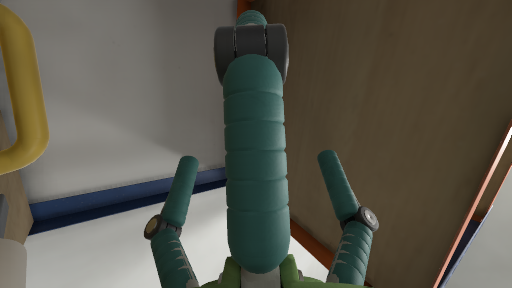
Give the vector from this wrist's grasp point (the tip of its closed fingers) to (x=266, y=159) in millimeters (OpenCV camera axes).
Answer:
(2, 14, -92)

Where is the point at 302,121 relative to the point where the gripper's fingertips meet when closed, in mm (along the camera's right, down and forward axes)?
(84, -30, 244)

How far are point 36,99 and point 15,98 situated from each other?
11mm

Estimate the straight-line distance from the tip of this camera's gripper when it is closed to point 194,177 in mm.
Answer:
55

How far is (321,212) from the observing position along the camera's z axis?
0.364m

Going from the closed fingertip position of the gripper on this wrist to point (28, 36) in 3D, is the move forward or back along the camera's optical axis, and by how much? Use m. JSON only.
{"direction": "forward", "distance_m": 0.033}

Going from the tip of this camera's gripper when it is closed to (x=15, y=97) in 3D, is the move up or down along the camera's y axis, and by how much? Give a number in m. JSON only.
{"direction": "up", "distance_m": 0.025}

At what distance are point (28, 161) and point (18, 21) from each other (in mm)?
109

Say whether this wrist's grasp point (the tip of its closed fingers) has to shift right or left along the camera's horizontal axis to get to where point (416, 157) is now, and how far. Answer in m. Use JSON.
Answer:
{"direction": "right", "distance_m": 0.186}

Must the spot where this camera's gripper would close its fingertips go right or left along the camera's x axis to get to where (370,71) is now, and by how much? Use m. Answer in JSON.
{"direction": "right", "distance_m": 0.150}

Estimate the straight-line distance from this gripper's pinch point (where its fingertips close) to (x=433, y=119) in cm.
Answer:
21.3

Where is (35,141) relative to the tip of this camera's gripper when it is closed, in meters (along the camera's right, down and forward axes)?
(-0.179, 0.009, 0.035)

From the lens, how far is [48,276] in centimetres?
40.9

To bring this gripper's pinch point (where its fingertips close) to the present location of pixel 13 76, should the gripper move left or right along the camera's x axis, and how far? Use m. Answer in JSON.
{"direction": "left", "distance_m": 0.186}

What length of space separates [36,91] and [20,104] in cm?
1.5

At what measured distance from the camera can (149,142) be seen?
44.0cm

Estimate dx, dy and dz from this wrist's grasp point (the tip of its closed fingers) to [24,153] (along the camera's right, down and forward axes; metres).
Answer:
(-0.183, 0.018, 0.032)

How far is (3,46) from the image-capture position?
156 millimetres

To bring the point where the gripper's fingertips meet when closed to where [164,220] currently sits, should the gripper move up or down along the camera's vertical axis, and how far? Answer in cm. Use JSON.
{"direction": "down", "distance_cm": 5.4}

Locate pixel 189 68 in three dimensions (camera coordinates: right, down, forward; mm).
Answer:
(-141, -161, 440)
